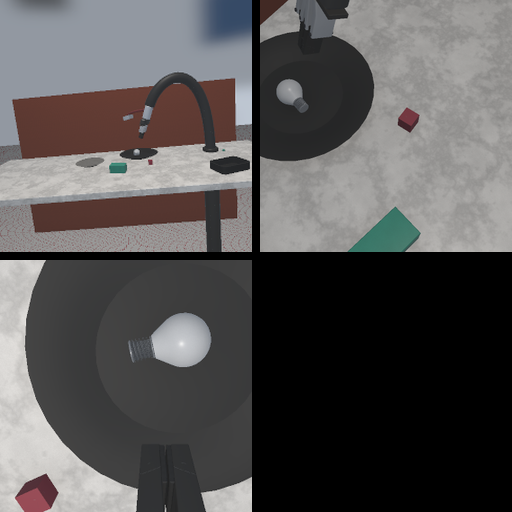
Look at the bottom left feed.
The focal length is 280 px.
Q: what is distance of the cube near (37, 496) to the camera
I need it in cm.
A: 24.6 cm
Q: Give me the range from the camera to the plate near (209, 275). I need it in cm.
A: 21.1 cm
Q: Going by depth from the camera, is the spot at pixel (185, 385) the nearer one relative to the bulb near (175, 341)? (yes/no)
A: no
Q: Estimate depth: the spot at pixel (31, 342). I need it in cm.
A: 21.8 cm
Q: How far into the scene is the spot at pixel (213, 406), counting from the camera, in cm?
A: 23.5 cm
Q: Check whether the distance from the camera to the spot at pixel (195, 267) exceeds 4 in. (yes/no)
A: yes
